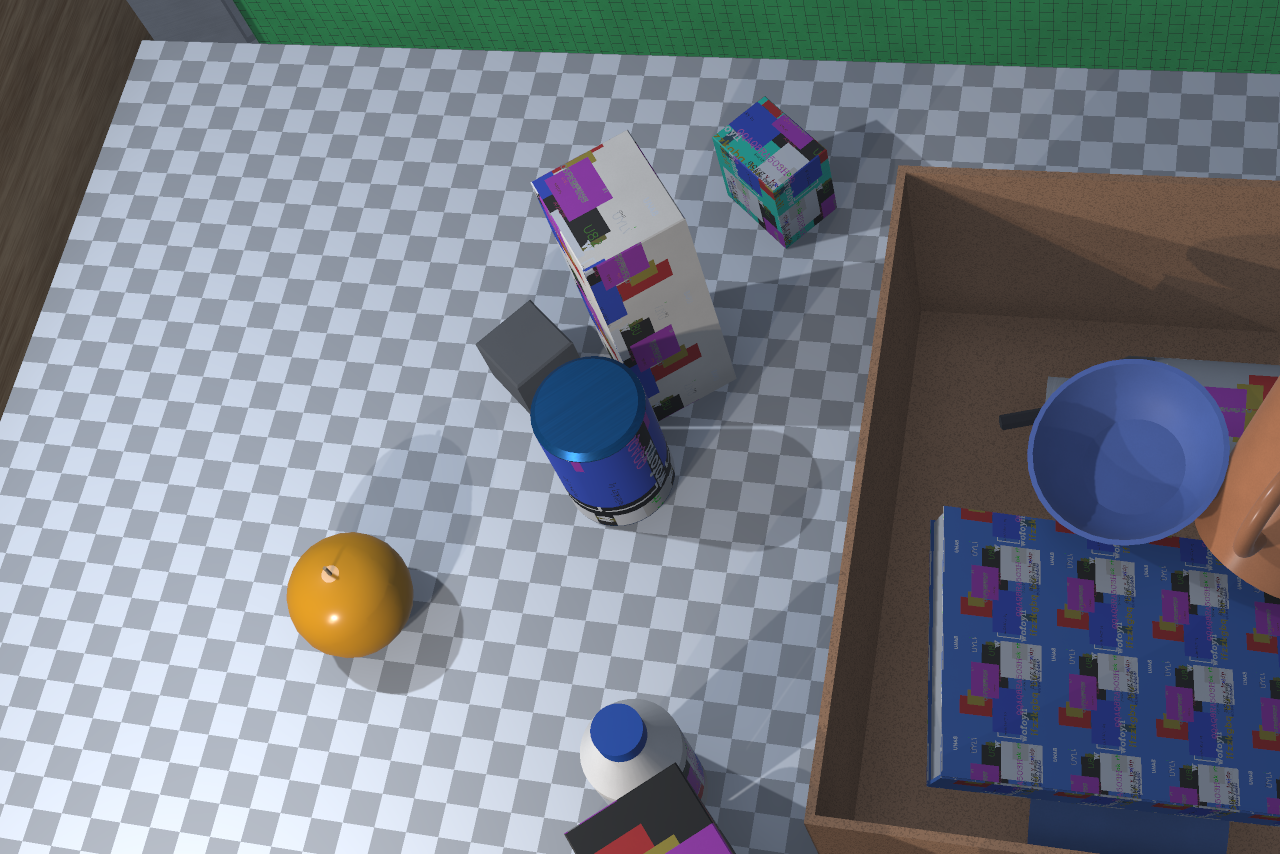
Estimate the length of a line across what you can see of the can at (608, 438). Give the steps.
Actual size ≈ 7.1 cm
Endpoints: (554, 469), (653, 413)
Size in the image = √((653 - 554)² + (469 - 413)²) = 114 px
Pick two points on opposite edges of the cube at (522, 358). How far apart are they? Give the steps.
Actual size ≈ 5.4 cm
Endpoints: (499, 381), (557, 327)
Size in the image = √((557 - 499)² + (381 - 327)²) = 79 px
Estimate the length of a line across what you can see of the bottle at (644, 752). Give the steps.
Actual size ≈ 6.7 cm
Endpoints: (580, 752), (694, 752)
Size in the image = 694 - 580 = 114 px
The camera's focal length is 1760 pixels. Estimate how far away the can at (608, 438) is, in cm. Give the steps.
Distance from the camera = focal length × actual size / size in the image = 1760 × 7.1 / 114 = 109.6 cm
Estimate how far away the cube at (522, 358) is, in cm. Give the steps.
Distance from the camera = focal length × actual size / size in the image = 1760 × 5.4 / 79 = 120.3 cm
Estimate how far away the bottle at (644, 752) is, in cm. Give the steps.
Distance from the camera = focal length × actual size / size in the image = 1760 × 6.7 / 114 = 103.4 cm
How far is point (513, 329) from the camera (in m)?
1.202
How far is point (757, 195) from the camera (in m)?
1.214
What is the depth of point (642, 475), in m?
1.123
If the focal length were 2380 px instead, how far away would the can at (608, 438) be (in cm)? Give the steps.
Distance from the camera = focal length × actual size / size in the image = 2380 × 7.1 / 114 = 148.2 cm
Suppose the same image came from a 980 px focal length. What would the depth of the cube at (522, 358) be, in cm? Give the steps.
Distance from the camera = focal length × actual size / size in the image = 980 × 5.4 / 79 = 67.0 cm
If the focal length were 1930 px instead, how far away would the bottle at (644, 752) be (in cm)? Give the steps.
Distance from the camera = focal length × actual size / size in the image = 1930 × 6.7 / 114 = 113.4 cm
